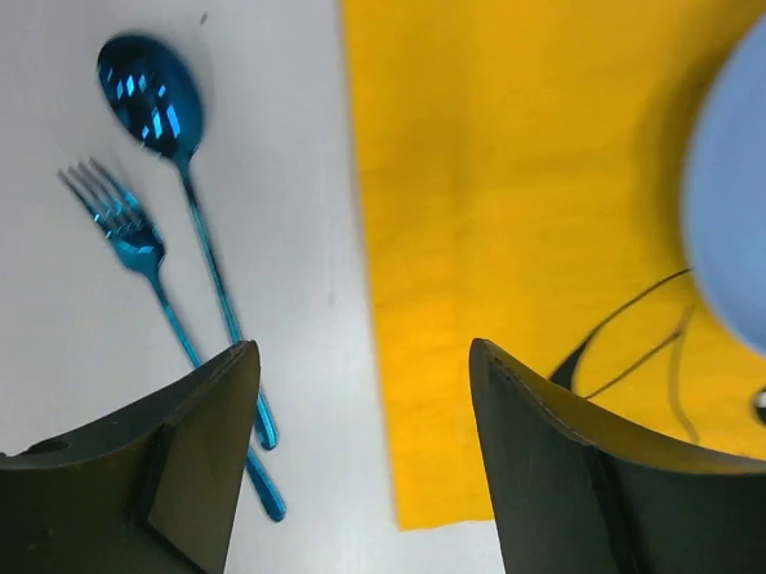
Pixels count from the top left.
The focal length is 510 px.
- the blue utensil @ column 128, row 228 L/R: left
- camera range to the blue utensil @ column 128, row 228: 24.2 centimeters
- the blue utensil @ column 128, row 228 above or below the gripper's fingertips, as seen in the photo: above
